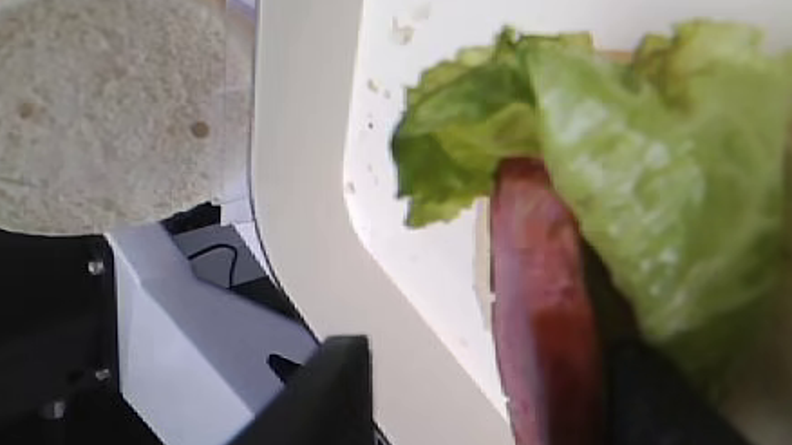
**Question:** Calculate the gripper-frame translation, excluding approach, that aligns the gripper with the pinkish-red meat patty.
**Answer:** 7 mm to the right / 7 mm up

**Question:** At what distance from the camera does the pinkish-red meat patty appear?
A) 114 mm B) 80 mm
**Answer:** A

